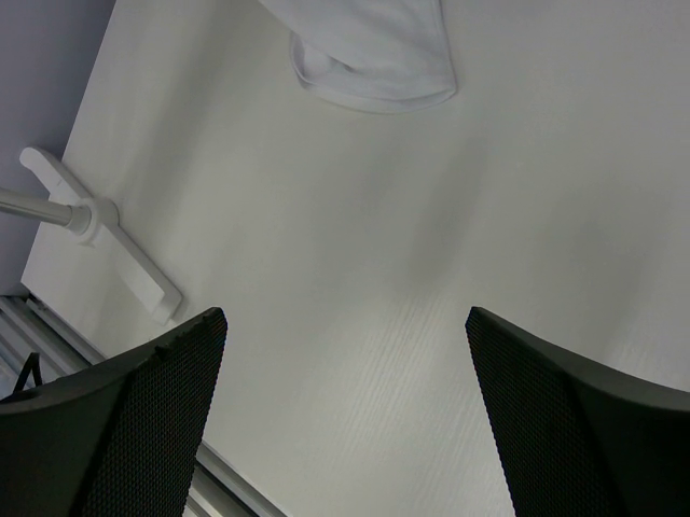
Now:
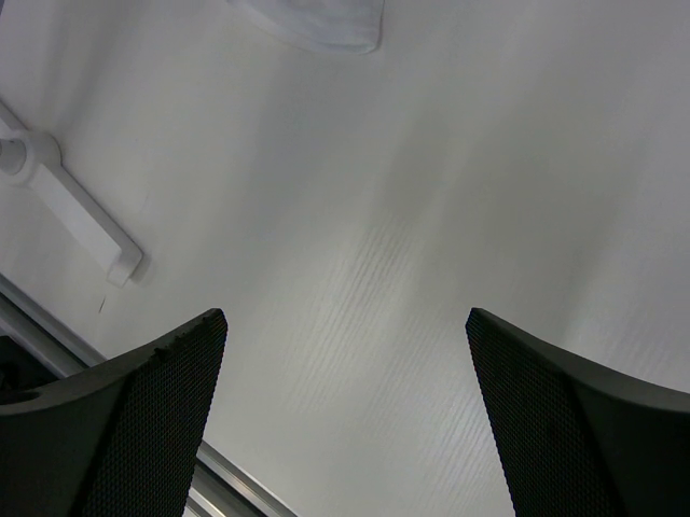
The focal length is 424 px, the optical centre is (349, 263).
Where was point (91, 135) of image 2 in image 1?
[143, 198]
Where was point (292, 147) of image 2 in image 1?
[309, 195]
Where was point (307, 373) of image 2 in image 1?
[326, 399]
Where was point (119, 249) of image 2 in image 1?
[162, 292]
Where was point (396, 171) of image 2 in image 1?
[398, 210]
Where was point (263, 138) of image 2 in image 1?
[285, 190]
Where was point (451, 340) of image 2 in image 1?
[455, 361]
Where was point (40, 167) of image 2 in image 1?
[101, 227]
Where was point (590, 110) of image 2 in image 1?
[564, 144]
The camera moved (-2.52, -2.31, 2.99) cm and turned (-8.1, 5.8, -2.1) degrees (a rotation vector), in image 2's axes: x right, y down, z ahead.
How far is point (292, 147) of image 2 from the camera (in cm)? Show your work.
Same point in image 1: (309, 195)
Lens distortion: small
Corrected for the turn = (309, 195) rotated by (8.1, -5.8, 2.1) degrees = (267, 128)
Disparity in x = 267 - 292 = -25 px
Pixels from centre = 267 - 349 = -82 px
Depth = (focal length * move right - pixels from centre * move ahead) / disparity = (424 * (-2.52) - (-82) * 2.99) / (-25) = (-1068.48 - (-245.18)) / (-25) = -823.3 / (-25) = 32.9 cm
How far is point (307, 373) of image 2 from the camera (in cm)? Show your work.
Same point in image 1: (326, 399)
Lens distortion: small
Corrected for the turn = (326, 399) rotated by (8.1, -5.8, 2.1) degrees = (280, 335)
Disparity in y = 335 - 373 = -38 px
Pixels from centre = 335 - 263 = 72 px
Depth = (focal length * move down - pixels from centre * move ahead) / disparity = (424 * (-2.31) - 72 * 2.99) / (-38) = (-979.44 - 215.28) / (-38) = -1194.72 / (-38) = 31.4 cm
